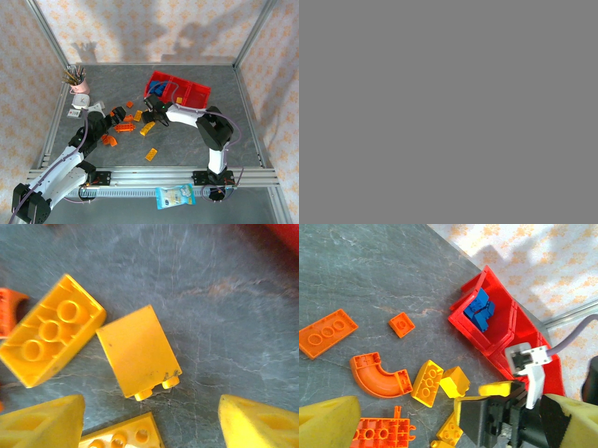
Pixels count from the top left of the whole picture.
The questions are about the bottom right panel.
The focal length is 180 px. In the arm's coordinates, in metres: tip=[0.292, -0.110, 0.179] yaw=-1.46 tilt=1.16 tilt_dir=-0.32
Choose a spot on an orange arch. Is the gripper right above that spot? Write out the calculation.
Orange arch: pixel (379, 375)
Going straight down, the gripper lands at: (345, 425)
Error right in the image ≈ 0.024 m
Error up in the image ≈ 0.059 m
Image right, in the arm's axes = (cos(yaw), sin(yaw)) = (cos(-1.46), sin(-1.46)) = (0.111, -0.994)
Image up, in the arm's axes = (-sin(yaw), cos(yaw)) = (0.994, 0.111)
Move = error right × image right + error up × image up = 0.024 × (0.111, -0.994) + 0.059 × (0.994, 0.111) = (0.061, -0.017) m
Target = tip + move = (0.292, -0.110) + (0.061, -0.017) = (0.353, -0.127) m
Distance to move = √(0.061² + (-0.017)²) = 0.063 m
Lined up (within 0.02 m)? 0.063 ≥ 0.02, so no
